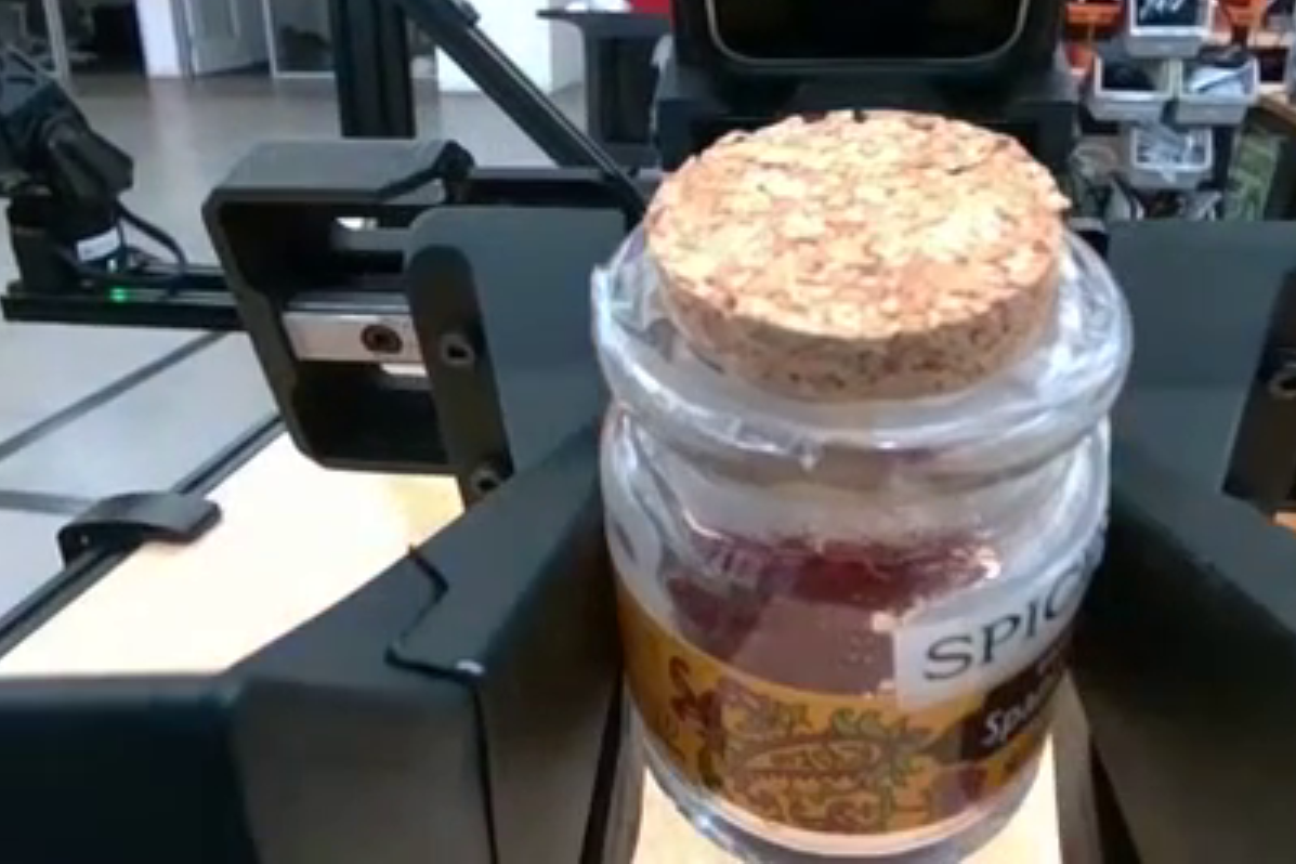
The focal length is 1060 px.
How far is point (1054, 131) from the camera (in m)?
0.15
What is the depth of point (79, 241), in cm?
70.0
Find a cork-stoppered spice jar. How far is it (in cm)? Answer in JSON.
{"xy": [862, 310], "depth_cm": 7.0}
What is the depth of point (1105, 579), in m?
0.09
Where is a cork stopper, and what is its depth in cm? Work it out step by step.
Location: (855, 232)
Edge pixels: (651, 256), (1063, 256)
Size in pixels = 1063 - 651 = 412 px
Physical size: about 2.9 cm
Depth = focal length * physical size / size in pixels = 1060 * 2.9 / 412 = 7.5 cm
